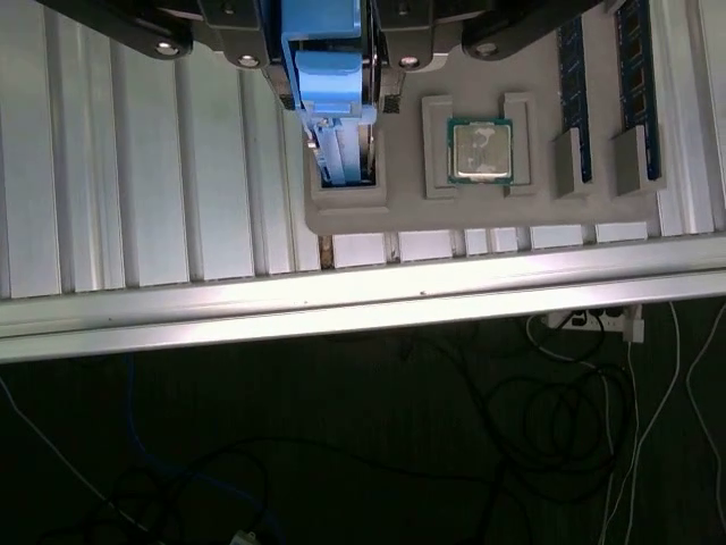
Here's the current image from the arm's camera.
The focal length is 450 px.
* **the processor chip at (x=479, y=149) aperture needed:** 1.4 inches
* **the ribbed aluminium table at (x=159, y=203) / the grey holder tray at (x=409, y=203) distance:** 6.0 inches
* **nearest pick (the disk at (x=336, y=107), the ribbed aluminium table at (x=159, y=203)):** The disk
